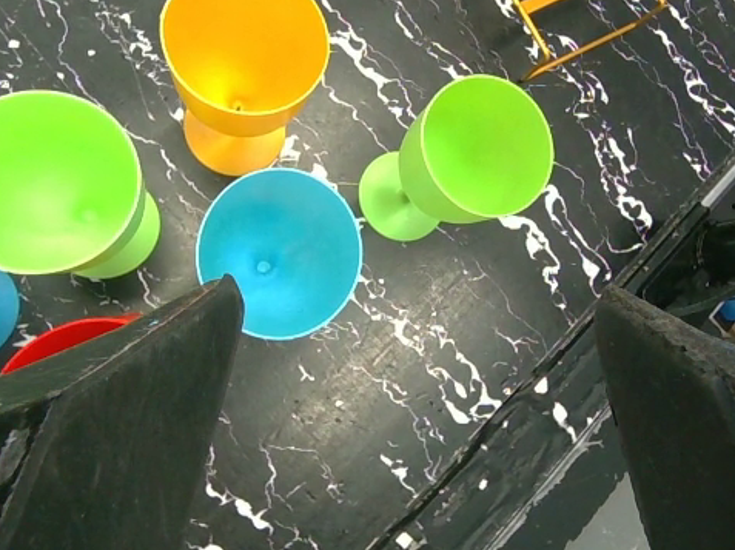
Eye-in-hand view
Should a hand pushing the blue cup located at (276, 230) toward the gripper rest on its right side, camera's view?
no
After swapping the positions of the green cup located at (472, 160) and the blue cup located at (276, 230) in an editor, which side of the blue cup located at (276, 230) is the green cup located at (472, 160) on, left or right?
left
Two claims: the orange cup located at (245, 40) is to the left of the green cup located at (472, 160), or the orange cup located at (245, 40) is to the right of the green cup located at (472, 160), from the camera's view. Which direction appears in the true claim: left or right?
left
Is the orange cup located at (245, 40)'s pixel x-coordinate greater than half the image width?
no
